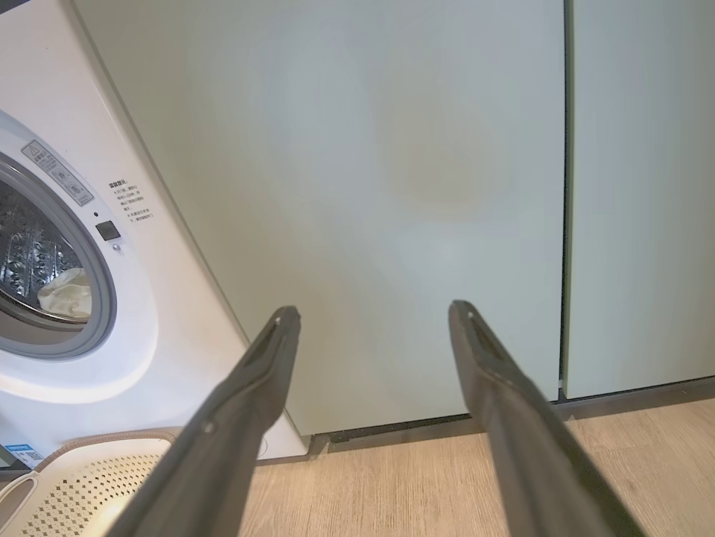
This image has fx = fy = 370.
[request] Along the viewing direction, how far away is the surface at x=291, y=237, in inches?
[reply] The camera is 15.8 inches from the surface at x=291, y=237.
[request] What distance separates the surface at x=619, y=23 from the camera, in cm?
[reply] 28.5 centimetres.
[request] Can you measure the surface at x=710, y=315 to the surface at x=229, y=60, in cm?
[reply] Best guess: 61.8 centimetres.
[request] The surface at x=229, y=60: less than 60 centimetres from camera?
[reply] yep
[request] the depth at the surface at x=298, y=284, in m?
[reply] 0.433 metres.
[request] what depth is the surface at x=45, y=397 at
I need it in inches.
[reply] The depth is 22.9 inches.
